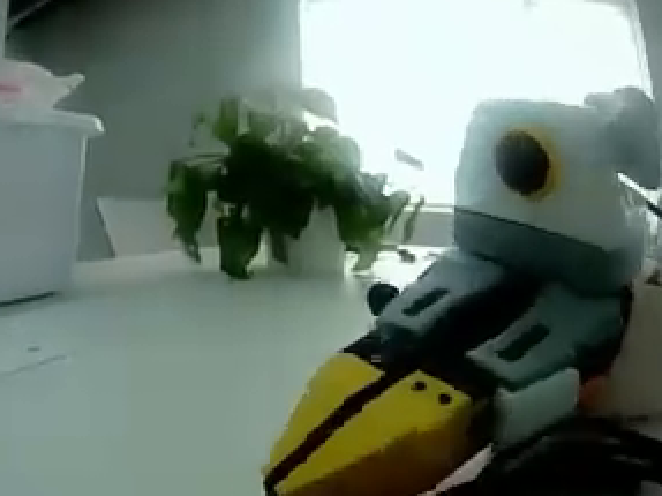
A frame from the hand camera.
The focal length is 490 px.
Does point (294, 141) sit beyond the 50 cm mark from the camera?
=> Yes.
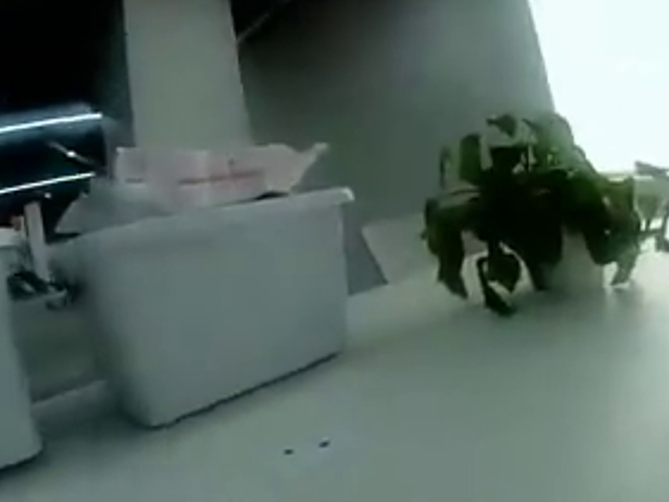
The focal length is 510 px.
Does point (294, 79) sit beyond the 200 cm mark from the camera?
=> Yes.
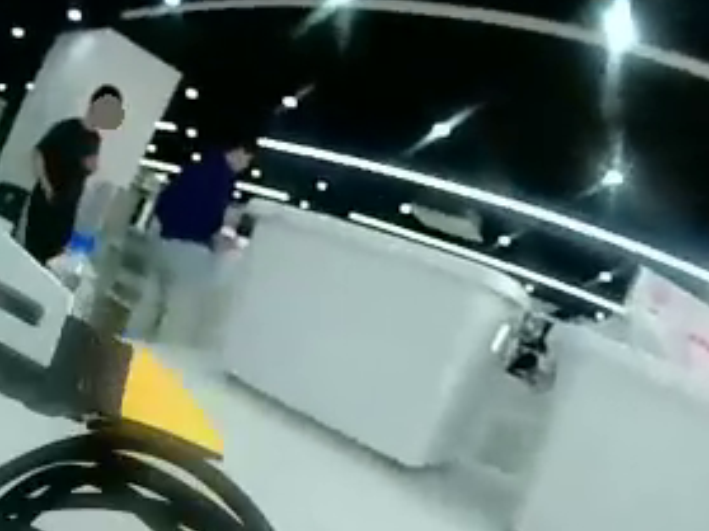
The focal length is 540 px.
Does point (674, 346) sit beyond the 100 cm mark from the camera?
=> No.
